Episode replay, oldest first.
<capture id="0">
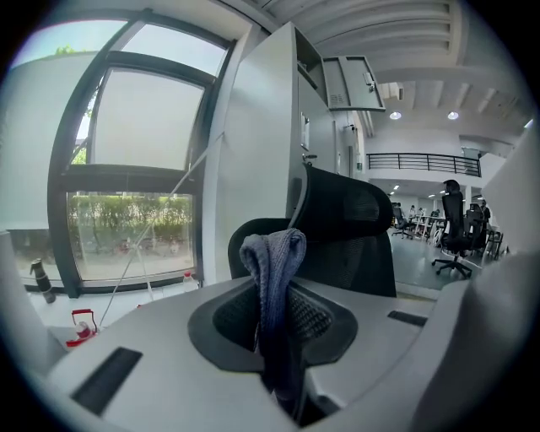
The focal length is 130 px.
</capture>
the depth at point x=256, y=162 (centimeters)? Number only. 36.6
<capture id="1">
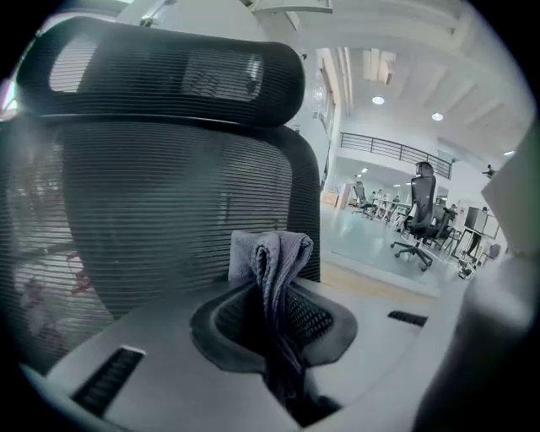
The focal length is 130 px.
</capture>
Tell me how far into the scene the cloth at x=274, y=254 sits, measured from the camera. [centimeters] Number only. 8.5
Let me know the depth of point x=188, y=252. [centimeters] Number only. 11.6
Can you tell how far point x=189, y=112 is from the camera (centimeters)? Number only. 10.9
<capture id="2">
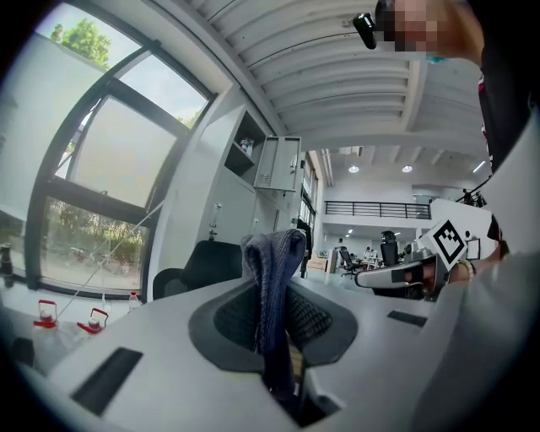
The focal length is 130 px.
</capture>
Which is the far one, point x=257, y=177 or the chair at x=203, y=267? point x=257, y=177
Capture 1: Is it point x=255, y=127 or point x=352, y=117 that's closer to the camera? point x=255, y=127
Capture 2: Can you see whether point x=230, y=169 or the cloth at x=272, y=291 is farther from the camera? point x=230, y=169
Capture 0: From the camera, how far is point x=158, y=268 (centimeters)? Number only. 69.8
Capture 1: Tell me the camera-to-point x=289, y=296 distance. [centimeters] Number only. 8.1
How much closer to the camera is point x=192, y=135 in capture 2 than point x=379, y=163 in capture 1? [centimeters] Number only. 376.3
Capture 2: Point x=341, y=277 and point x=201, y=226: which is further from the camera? point x=341, y=277
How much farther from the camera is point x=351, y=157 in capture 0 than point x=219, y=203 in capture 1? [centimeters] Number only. 57.3
